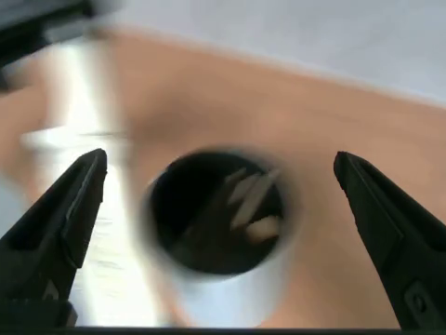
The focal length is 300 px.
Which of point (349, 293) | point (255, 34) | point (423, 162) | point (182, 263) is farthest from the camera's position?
point (255, 34)

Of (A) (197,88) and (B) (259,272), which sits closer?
(B) (259,272)

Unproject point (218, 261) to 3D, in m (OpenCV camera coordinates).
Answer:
(-0.004, 0.083, 0.270)

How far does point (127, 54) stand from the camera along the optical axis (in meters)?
0.937

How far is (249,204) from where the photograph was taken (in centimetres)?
30.5

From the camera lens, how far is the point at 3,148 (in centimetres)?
73.6

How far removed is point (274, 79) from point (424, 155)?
0.350 m

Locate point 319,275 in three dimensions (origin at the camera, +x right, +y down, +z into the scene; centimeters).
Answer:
(13.6, 15.5, 44.4)

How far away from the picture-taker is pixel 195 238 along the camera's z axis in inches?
11.34

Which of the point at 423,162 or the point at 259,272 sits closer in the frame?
the point at 259,272

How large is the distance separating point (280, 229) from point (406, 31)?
46.9 cm

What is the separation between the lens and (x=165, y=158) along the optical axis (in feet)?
2.062

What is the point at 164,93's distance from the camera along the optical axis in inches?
30.97

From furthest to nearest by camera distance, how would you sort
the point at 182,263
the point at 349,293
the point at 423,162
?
the point at 423,162 → the point at 349,293 → the point at 182,263

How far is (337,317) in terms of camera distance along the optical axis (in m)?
0.407

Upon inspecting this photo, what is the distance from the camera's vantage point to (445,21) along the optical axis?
20.00 inches

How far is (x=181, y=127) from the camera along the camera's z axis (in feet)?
2.261

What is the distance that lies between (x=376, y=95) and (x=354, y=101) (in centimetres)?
4.4

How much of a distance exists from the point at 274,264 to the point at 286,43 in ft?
1.807

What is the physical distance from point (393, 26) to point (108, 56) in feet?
2.535

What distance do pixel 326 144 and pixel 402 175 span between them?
0.137 metres

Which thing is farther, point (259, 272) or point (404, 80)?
point (404, 80)

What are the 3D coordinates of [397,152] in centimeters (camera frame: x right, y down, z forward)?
(31.4, -2.6, 57.2)
